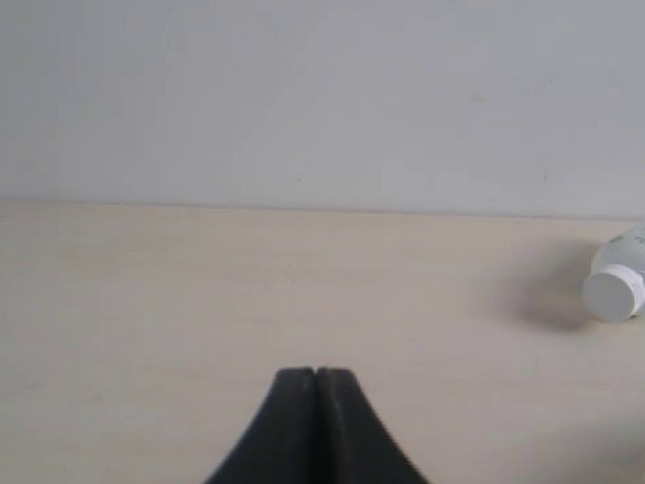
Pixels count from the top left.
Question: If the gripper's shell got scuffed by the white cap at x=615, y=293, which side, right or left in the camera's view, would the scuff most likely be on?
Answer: Right

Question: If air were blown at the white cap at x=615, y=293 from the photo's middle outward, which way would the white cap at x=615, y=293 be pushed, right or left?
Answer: Right

